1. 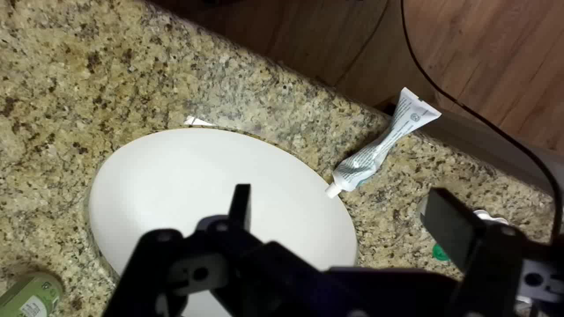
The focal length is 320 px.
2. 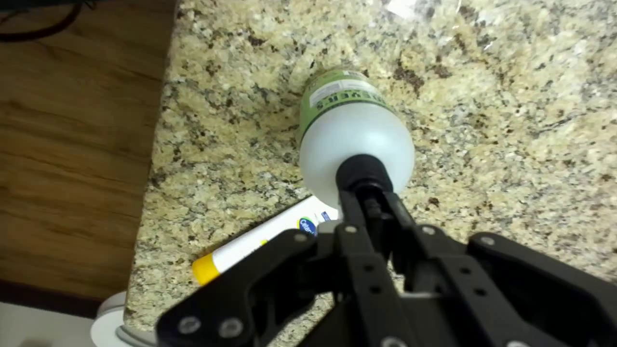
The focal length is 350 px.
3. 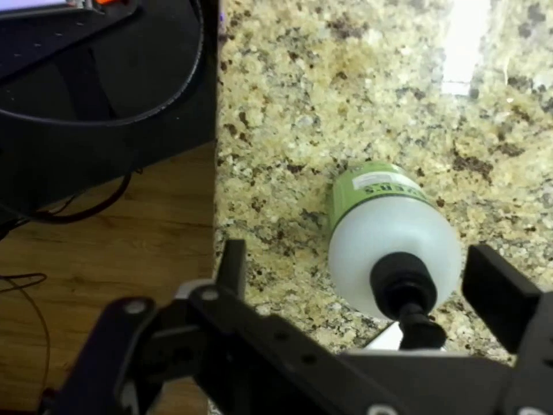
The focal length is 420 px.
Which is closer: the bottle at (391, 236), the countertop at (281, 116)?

The bottle

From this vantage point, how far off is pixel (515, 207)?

About 315 mm

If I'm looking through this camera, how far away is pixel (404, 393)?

About 83 mm

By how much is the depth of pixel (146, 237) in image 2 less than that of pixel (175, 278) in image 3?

914 mm

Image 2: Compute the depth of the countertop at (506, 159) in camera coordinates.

About 342 mm

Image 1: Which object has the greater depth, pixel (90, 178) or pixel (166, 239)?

Pixel (90, 178)

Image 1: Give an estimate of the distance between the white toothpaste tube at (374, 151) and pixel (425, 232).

About 163 mm

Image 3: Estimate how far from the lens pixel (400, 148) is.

About 312 mm

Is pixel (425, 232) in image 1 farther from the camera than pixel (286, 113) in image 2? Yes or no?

Yes

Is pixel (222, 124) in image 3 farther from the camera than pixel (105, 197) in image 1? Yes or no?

No

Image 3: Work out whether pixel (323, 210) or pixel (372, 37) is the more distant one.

Pixel (323, 210)

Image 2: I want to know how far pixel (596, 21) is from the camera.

About 277 mm

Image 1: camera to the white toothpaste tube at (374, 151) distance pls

About 401 mm

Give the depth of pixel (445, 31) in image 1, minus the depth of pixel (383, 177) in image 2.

954 mm

